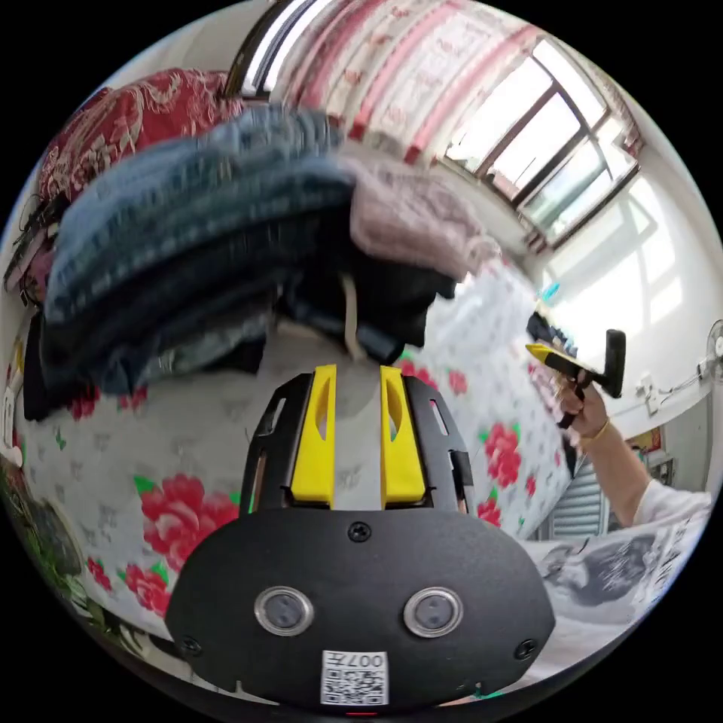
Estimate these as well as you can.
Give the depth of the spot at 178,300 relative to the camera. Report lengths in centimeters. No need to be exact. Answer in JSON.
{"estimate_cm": 12}
